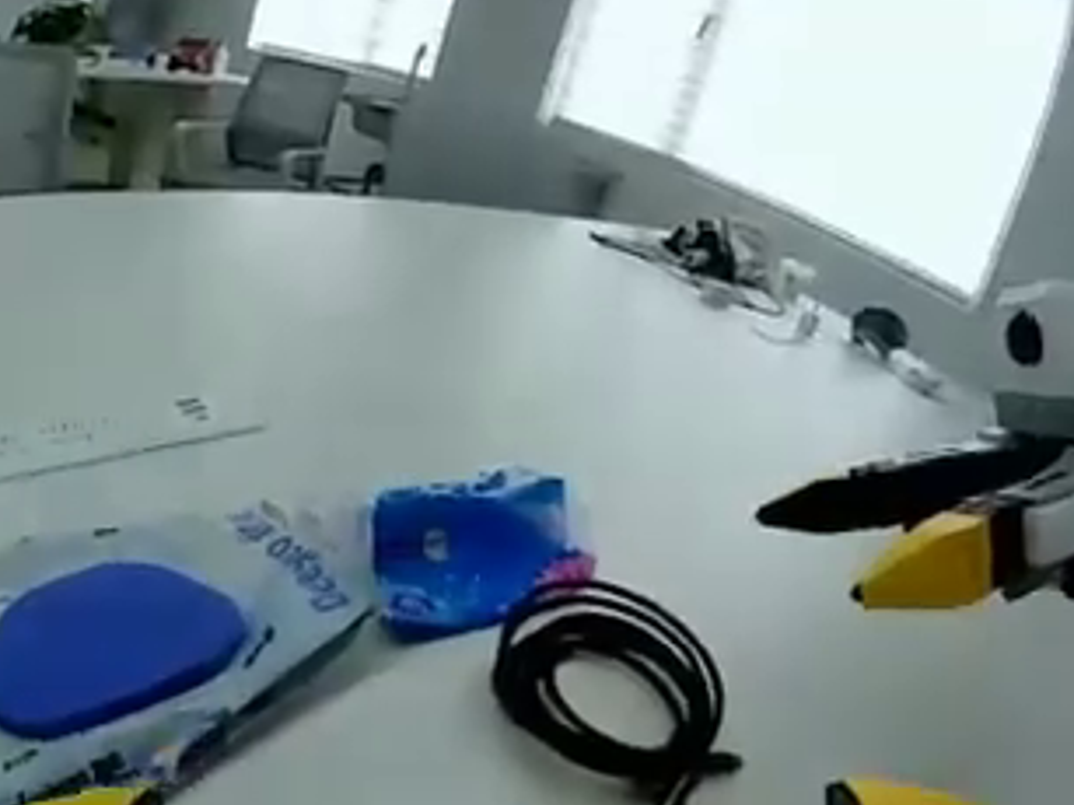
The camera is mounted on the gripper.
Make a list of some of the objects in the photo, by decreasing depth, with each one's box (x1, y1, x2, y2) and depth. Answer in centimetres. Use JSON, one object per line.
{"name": "office chair", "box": [164, 56, 346, 189], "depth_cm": 266.2}
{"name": "blue plastic wrapper", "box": [371, 469, 595, 640], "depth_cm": 37.3}

